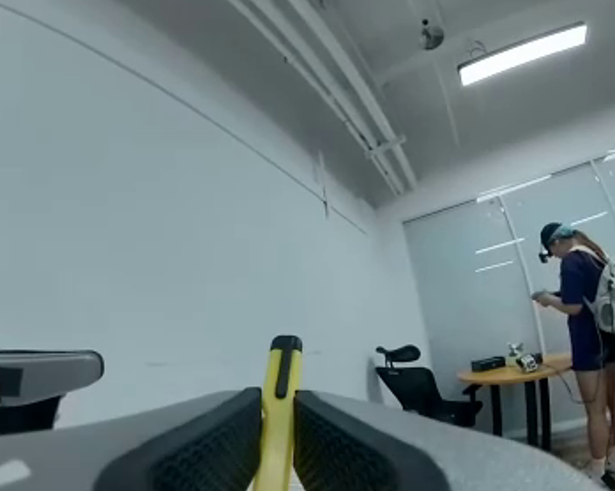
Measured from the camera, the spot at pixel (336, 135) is 2.87 m away.
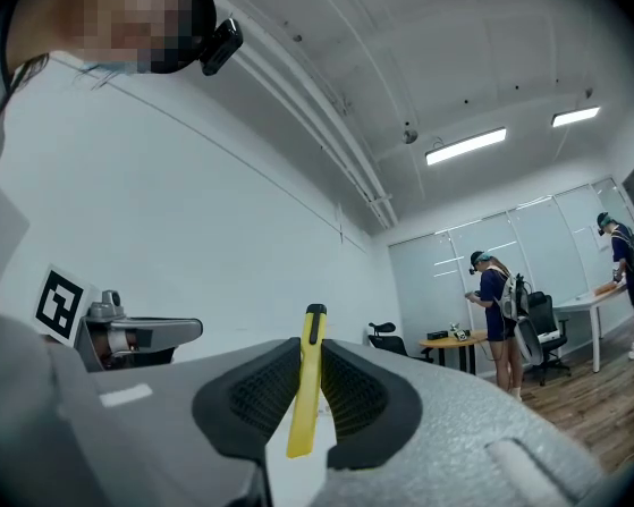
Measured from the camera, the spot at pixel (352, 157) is 1.79 m away.
